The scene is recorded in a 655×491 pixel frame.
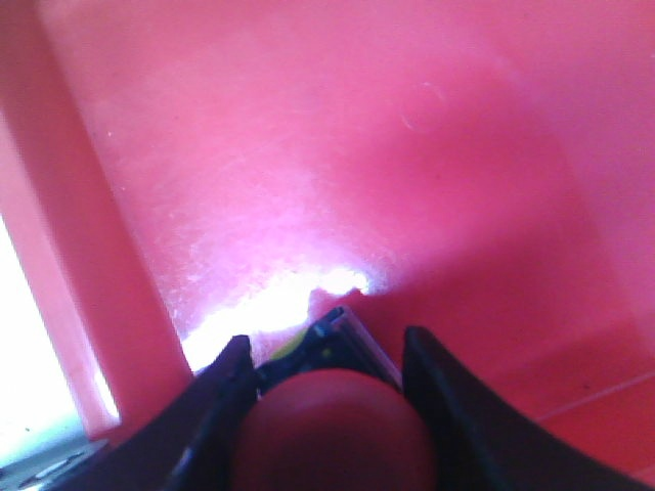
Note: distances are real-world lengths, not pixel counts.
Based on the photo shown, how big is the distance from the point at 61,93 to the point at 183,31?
0.162ft

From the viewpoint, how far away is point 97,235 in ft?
0.563

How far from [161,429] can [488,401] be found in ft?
0.168

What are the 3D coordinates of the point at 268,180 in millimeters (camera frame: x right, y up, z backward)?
(-20, 19, -179)

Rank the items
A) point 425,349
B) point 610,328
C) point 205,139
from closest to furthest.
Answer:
point 425,349 < point 610,328 < point 205,139

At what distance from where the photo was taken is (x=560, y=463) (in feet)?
0.209

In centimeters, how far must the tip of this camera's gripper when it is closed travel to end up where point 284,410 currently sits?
3.0

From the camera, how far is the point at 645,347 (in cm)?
16.1

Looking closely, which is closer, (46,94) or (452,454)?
(452,454)

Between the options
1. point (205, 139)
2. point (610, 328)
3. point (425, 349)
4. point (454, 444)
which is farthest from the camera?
point (205, 139)

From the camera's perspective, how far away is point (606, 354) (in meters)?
0.163

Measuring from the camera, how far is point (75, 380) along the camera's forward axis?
153mm

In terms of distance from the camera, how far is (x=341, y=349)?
0.435 ft

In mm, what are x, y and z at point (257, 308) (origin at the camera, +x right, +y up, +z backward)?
(-24, -26, -178)

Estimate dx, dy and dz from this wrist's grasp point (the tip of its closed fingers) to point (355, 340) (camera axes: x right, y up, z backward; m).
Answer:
(0.006, 0.001, -0.031)

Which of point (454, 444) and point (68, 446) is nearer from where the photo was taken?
point (454, 444)

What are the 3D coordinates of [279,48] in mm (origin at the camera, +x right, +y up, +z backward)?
(-16, 66, -180)

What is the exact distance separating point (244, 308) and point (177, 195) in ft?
0.156

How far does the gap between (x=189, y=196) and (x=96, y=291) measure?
0.045 metres

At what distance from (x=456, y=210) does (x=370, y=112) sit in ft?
0.148

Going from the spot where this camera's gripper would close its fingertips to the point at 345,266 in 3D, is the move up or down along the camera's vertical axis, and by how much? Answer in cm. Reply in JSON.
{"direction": "up", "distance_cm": 2.0}

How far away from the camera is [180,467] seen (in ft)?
0.216

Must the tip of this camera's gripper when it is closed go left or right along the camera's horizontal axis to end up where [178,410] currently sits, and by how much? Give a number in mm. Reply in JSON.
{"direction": "left", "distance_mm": 26}

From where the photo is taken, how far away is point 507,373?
16.7 centimetres

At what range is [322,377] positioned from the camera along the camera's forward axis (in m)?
0.093

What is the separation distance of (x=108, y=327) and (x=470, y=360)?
117 mm

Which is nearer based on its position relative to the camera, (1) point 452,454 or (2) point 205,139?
(1) point 452,454
